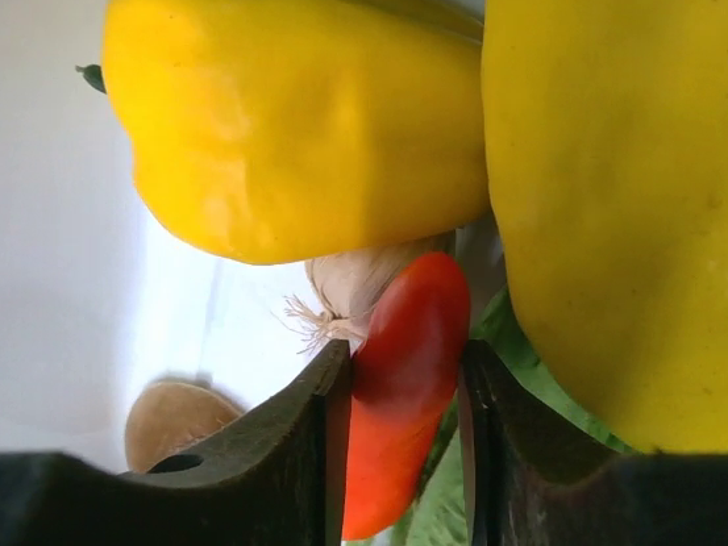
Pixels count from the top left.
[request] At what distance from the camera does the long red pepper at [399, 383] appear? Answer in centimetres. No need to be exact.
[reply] 14 centimetres
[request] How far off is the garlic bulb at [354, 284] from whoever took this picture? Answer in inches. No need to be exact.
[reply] 6 inches
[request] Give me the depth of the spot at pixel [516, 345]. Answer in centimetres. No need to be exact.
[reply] 14 centimetres
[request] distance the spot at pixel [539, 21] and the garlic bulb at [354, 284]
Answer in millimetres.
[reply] 86 millimetres
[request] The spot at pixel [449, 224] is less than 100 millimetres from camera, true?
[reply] No
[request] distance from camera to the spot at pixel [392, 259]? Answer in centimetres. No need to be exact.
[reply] 14 centimetres
